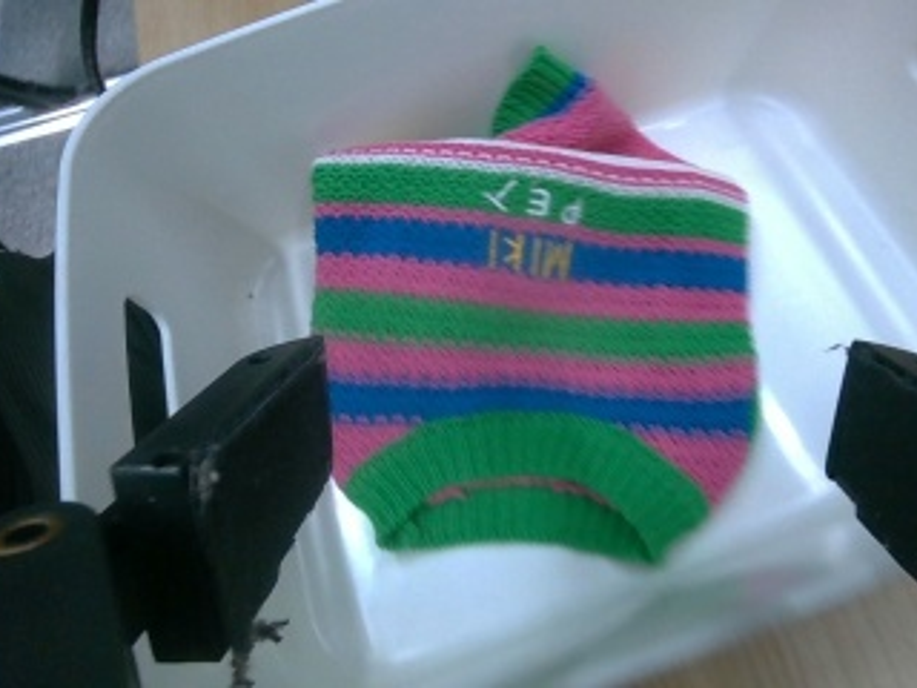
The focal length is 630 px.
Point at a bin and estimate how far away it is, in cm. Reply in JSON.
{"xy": [170, 173], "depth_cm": 21.4}
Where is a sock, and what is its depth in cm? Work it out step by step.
Location: (534, 365)
Endpoints: (533, 61), (533, 540)
Apparent span = 540 - 61 = 479 px
Real span: about 17.4 cm
Depth = focal length * real span / apparent span = 630 * 17.4 / 479 = 22.9 cm
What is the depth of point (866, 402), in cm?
8.6
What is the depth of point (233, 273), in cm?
24.9
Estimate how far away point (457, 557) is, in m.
0.21
